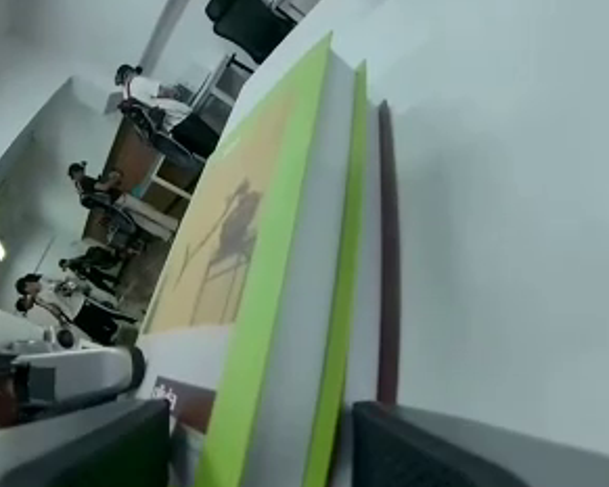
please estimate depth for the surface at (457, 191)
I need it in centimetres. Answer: Roughly 14.0 centimetres from the viewpoint.
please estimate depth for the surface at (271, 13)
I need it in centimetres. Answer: It's about 230.9 centimetres away.
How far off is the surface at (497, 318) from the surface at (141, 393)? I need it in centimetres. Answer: About 18.1 centimetres, straight-line.
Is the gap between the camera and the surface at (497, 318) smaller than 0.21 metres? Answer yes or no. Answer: yes
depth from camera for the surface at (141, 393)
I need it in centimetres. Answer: About 15.8 centimetres from the camera.
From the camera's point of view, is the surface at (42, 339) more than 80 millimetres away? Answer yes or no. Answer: yes
